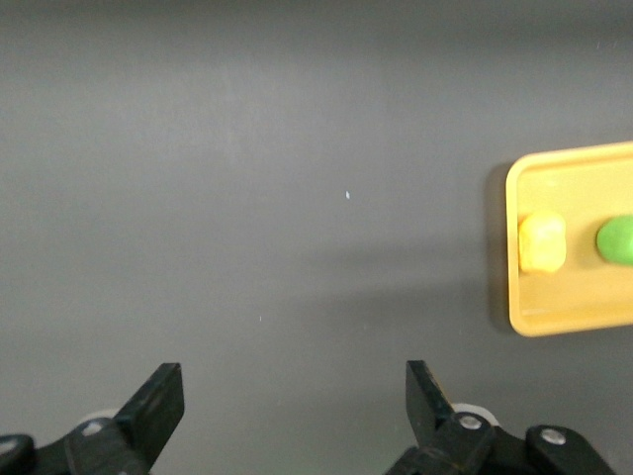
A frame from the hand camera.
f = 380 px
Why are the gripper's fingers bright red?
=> The gripper's fingers are actually black, not bright red.
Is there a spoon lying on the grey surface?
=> No, there's no spoon.
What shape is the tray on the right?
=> The visible part of it looks rectangular with rounded corners.
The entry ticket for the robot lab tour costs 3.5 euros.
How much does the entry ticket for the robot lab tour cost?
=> 3.5 euros
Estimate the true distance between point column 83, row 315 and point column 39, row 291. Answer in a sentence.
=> It's about 2.8 in.
